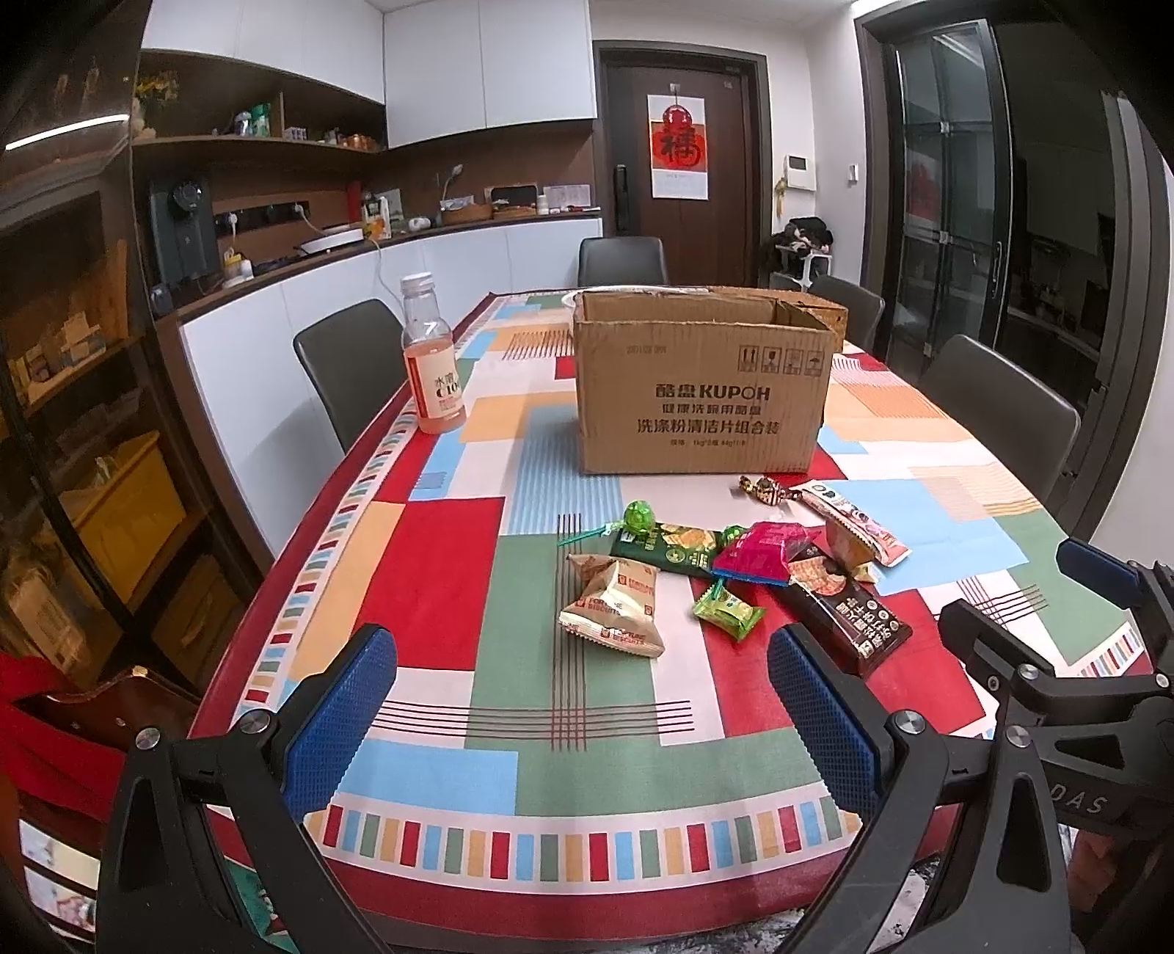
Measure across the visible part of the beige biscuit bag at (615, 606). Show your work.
Physical size ≈ 5.6 cm
Opposite edges: (609, 646), (623, 558)
Size in the image = √((623 − 609)² + (646 − 558)²) = 89 px
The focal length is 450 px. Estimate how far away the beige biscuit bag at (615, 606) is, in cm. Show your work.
Depth = focal length × physical size ÷ size in the image = 450 × 5.6 ÷ 89 = 28.3 cm
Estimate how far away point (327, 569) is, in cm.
34.0
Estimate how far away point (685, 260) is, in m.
2.391
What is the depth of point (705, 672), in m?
0.258
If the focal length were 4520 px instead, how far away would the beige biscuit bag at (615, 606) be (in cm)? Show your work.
Depth = focal length × physical size ÷ size in the image = 4520 × 5.6 ÷ 89 = 284.4 cm
